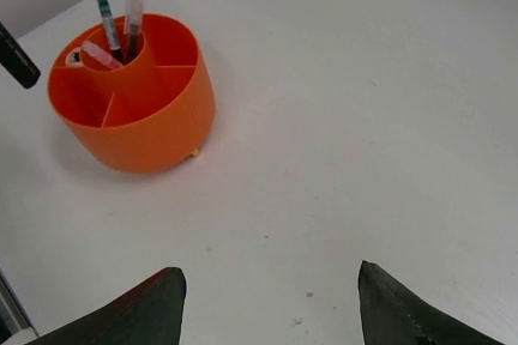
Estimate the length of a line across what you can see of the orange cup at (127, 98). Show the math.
Physical size ≈ 14.5 cm
Endpoints: (63, 120), (206, 72)
Size in the image = √((206 - 63)² + (120 - 72)²) = 151 px
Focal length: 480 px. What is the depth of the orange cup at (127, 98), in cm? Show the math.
Distance from the camera = focal length × physical size / size in the image = 480 × 14.5 / 151 = 46.1 cm
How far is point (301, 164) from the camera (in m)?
0.48
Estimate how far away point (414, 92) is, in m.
0.51
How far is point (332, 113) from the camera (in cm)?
50.8
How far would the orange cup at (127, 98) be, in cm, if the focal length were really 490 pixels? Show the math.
Distance from the camera = focal length × physical size / size in the image = 490 × 14.5 / 151 = 47.1 cm
